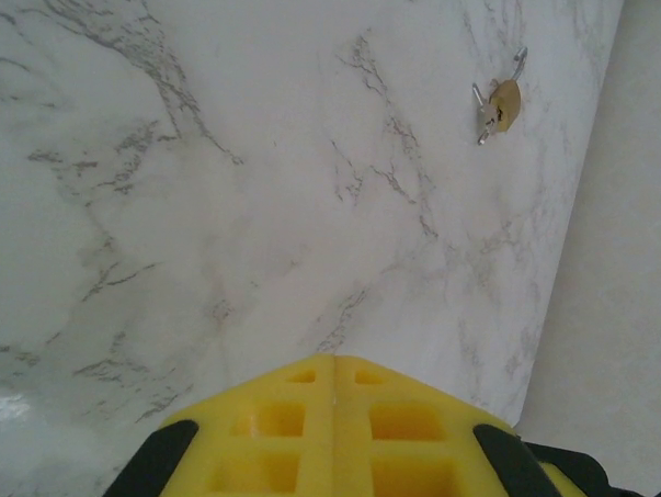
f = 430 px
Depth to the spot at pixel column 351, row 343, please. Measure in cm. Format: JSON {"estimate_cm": 19.2}
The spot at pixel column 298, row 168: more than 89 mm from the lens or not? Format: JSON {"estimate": true}
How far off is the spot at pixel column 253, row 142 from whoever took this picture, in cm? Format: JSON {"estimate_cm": 12.4}
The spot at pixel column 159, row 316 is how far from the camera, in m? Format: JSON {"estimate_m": 0.111}
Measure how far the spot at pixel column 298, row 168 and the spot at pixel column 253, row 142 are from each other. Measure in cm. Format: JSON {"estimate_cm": 2.1}
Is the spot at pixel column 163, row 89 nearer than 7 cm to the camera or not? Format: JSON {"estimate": false}
